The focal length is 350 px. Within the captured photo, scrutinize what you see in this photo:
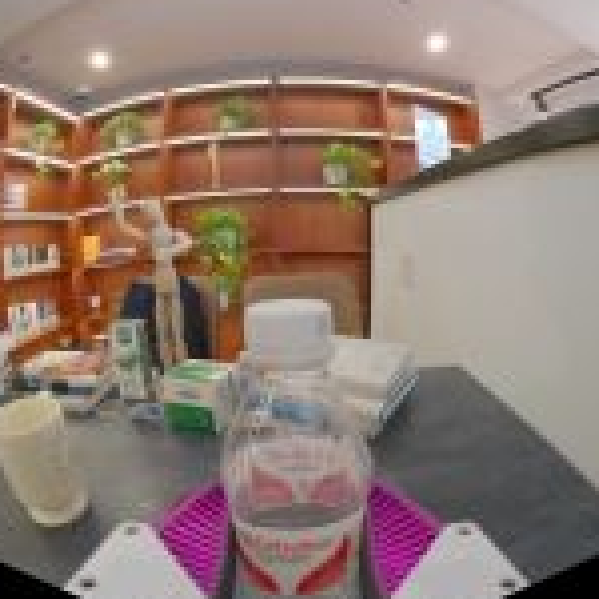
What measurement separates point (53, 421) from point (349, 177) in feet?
7.545

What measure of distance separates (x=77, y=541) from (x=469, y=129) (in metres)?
3.076

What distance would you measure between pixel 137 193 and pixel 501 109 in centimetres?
299.6

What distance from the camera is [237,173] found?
94.26 inches

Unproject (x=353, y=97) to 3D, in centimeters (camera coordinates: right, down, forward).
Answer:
(41.9, -158.3, 236.7)

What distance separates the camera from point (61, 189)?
228.8 centimetres

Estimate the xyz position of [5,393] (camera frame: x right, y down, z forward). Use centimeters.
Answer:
(-55.2, 15.6, 45.8)

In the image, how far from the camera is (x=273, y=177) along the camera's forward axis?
7.395 feet

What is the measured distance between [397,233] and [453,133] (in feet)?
6.569

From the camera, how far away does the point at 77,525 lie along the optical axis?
23.5 centimetres

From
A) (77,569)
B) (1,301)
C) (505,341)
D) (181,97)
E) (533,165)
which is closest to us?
(77,569)

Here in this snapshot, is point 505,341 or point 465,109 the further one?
point 465,109

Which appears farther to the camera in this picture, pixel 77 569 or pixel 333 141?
pixel 333 141

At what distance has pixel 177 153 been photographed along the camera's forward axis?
2.363 meters

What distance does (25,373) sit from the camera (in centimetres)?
50.6

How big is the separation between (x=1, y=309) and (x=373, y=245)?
2.052m

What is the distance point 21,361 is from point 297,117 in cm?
264.8

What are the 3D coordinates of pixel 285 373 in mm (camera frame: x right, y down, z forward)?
(-4, 22, 101)

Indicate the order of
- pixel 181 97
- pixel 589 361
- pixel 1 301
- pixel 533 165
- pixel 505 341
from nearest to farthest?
pixel 589 361, pixel 533 165, pixel 505 341, pixel 1 301, pixel 181 97

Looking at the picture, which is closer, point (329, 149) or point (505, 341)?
point (505, 341)

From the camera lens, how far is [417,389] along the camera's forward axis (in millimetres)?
558

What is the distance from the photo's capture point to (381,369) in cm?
45.3

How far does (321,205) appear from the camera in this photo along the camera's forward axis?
2.441 metres
